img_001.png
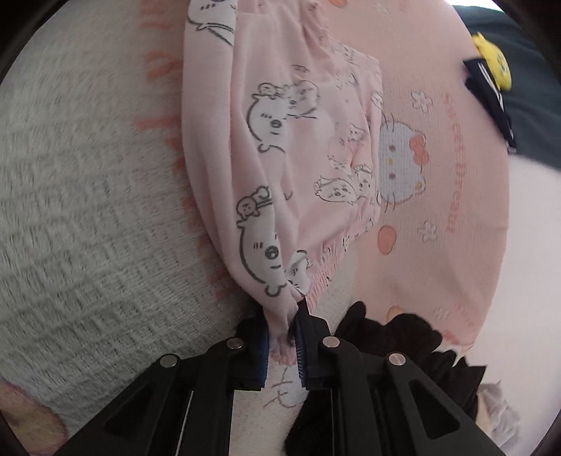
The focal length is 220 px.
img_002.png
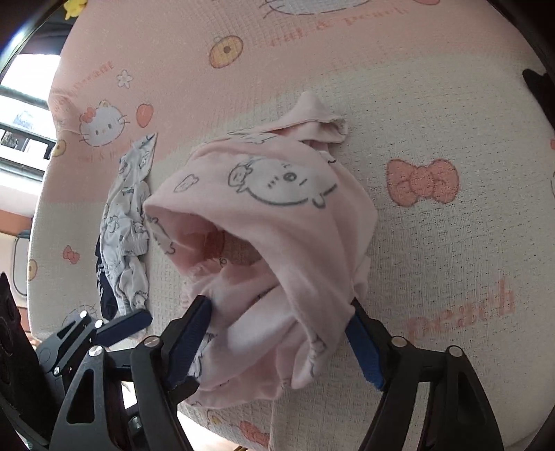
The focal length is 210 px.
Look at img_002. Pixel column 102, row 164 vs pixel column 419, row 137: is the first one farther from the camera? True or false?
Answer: True.
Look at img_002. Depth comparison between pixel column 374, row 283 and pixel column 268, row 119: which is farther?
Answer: Pixel column 268, row 119.
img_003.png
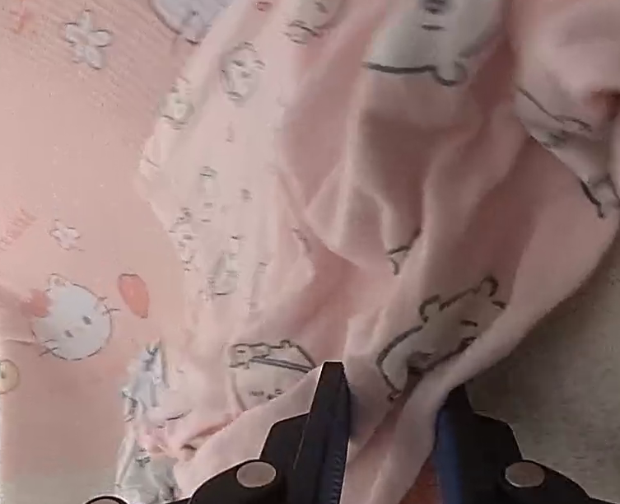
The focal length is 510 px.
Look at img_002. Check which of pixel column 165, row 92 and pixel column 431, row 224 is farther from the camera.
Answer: Pixel column 165, row 92.
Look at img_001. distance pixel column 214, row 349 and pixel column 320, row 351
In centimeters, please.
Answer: About 4.0 centimeters.
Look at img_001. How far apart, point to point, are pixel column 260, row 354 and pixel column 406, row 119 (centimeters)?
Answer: About 45.3 centimeters.
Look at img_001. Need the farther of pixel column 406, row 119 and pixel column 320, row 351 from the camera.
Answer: Pixel column 406, row 119.
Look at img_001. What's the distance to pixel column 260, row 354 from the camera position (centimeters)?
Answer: About 7.3 centimeters.
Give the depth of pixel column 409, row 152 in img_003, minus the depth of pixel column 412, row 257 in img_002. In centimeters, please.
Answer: -2.1 centimeters.
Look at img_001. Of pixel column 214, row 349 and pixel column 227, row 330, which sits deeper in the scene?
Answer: Pixel column 227, row 330.
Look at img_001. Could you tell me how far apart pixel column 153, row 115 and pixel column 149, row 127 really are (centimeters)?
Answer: About 0.5 centimeters.
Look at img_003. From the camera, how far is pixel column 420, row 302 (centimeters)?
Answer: About 10.3 centimeters.
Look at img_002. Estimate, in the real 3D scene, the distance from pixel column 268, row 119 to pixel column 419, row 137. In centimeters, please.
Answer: About 15.8 centimeters.
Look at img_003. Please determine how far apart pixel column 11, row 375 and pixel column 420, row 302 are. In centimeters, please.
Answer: About 77.9 centimeters.
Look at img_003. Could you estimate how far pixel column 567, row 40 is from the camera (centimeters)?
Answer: About 7.8 centimeters.
